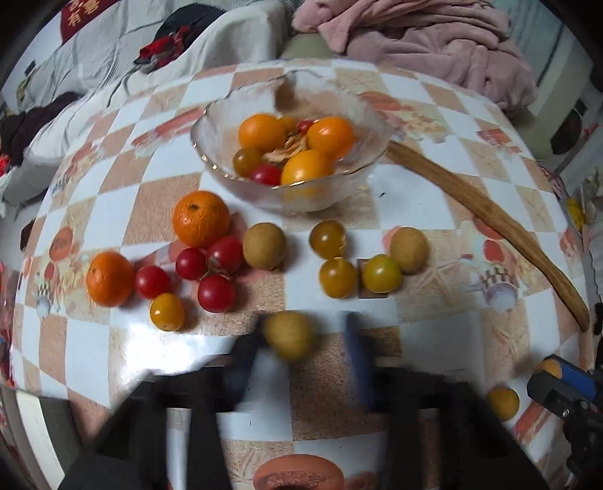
- If you covered the left half of this photo with your hand, would most of the long wooden stick near (488, 211) still be visible?
- Yes
- Counting pixel rows from the top of the image, which of the small tan round fruit near (264, 240) or the round yellow-brown fruit near (290, 334) has the higher row index?
- The round yellow-brown fruit
- Looking at this photo, which side of the small tan round fruit near (264, 240) holds the long wooden stick near (488, 211), left or right?
- Right
